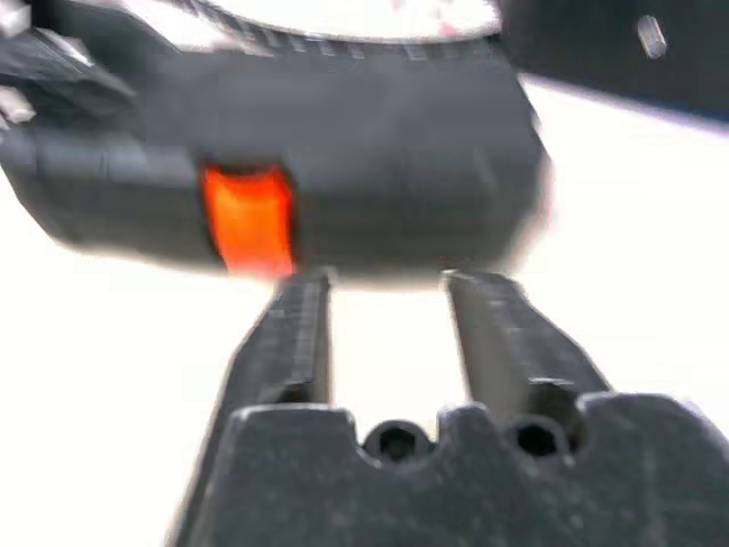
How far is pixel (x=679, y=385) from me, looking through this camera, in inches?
About 6.6 in
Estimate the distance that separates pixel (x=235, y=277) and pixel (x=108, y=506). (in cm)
About 9.5 cm
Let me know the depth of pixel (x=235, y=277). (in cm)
About 19.3 cm
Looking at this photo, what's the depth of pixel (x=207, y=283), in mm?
About 193 mm
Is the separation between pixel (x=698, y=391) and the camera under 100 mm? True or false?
False
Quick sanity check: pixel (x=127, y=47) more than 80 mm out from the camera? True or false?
True
